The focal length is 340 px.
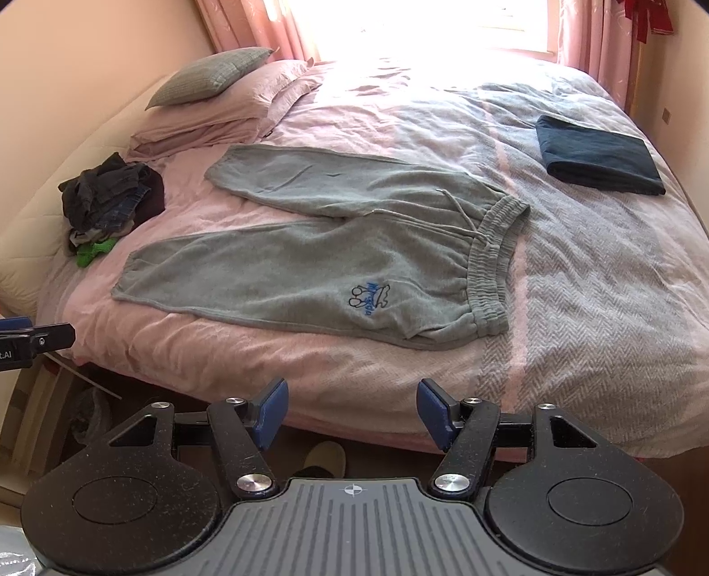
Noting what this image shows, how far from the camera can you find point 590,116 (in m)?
0.751

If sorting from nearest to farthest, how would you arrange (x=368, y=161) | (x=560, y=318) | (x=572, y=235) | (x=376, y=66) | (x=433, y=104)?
(x=560, y=318) → (x=572, y=235) → (x=368, y=161) → (x=433, y=104) → (x=376, y=66)

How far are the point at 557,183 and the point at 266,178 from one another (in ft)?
2.345

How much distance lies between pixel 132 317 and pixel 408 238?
58.2 centimetres

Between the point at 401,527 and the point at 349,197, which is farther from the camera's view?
the point at 349,197

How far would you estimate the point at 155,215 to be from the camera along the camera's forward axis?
2.896 ft

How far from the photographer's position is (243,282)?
0.596 m

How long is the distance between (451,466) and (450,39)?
234.5cm

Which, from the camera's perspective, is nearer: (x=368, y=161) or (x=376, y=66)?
(x=368, y=161)

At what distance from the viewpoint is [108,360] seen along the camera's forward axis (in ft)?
2.190

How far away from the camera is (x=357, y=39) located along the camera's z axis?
162.5 cm

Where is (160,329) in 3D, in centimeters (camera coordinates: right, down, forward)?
(-37.4, 7.7, 56.8)

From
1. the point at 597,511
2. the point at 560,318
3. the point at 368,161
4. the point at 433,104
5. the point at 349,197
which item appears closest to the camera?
the point at 597,511

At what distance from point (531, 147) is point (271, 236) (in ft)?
2.171

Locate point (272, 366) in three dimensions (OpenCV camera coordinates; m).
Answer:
(-0.126, 0.119, 0.494)

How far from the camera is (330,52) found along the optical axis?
5.650 ft

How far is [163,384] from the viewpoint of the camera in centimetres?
62.3

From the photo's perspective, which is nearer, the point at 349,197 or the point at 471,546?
the point at 471,546

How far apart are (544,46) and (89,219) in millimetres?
2487

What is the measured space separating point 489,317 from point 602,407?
0.217m

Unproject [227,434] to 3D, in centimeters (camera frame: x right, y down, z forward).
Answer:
(-3.2, 3.6, 7.4)

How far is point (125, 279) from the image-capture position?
0.671m

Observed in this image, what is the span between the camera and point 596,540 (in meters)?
0.032
